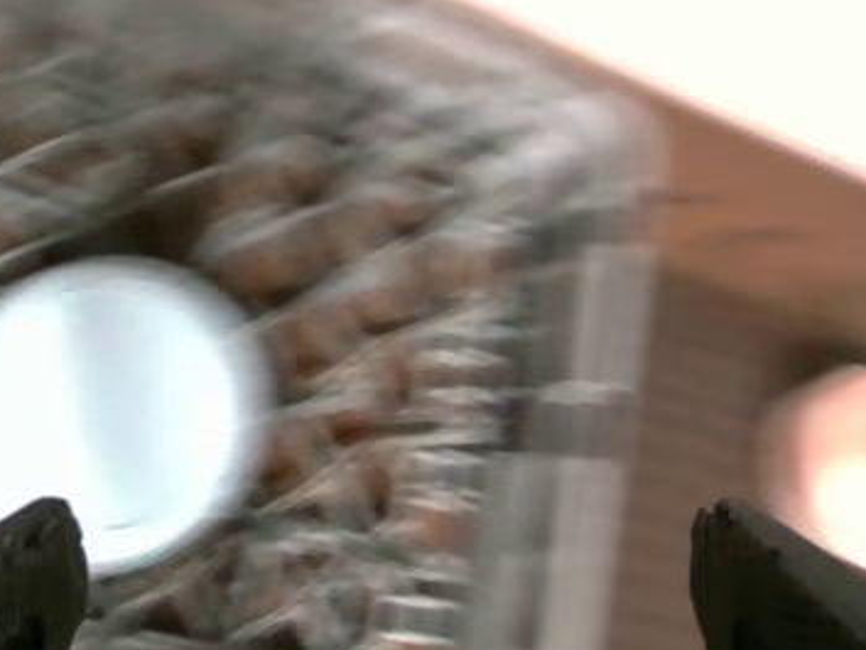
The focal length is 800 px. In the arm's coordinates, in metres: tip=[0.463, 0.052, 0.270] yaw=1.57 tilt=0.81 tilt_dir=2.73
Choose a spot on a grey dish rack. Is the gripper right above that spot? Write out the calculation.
Grey dish rack: pixel (187, 20)
Going straight down, the gripper lands at: (157, 503)
Error right in the picture ≈ 0.004 m
Error up in the picture ≈ 0.213 m
Picture right, in the arm's axes = (cos(yaw), sin(yaw)) = (cos(1.57), sin(1.57)) = (0.001, 1.000)
Picture up, in the arm's axes = (-sin(yaw), cos(yaw)) = (-1.000, 0.001)
Move = error right * picture right + error up * picture up = 0.004 * (0.001, 1.000) + 0.213 * (-1.000, 0.001) = (-0.213, 0.004) m
Goal = tip + move = (0.463, 0.052) + (-0.213, 0.004) = (0.250, 0.056) m
Length of the move = sqrt((-0.213)^2 + 0.004^2) = 0.213 m
Lined up (within 0.02 m)? 0.213 >= 0.02, so no
